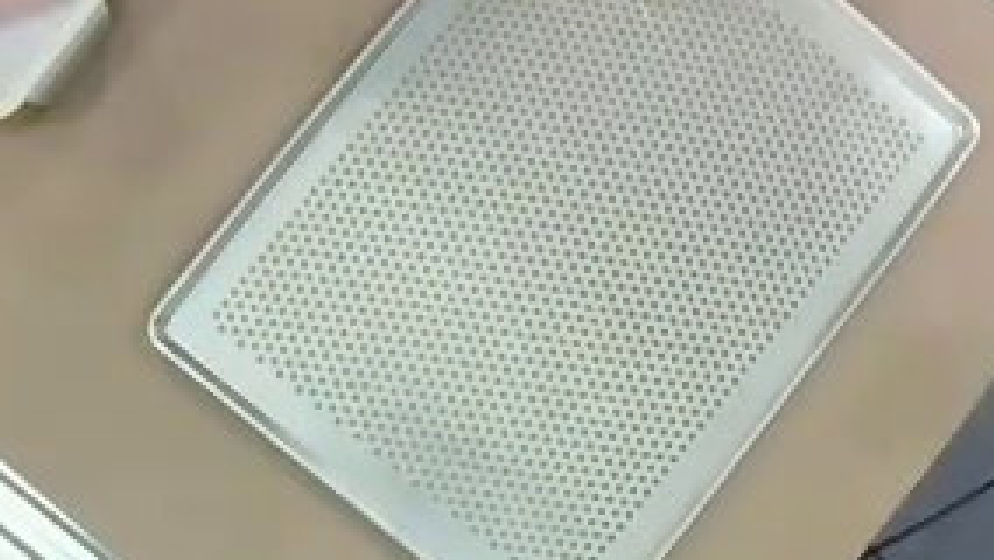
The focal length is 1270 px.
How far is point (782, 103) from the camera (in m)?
0.689
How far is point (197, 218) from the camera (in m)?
0.701
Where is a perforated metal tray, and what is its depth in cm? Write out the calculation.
Pixel: (568, 236)
Edges: (359, 60), (782, 400)
Size in the image = sqrt((782 - 359)^2 + (400 - 60)^2) = 543 px
Physical size: about 30.6 cm
Distance from the camera = focal length * physical size / size in the image = 1270 * 30.6 / 543 = 71.6 cm
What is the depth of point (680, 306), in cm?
69.5
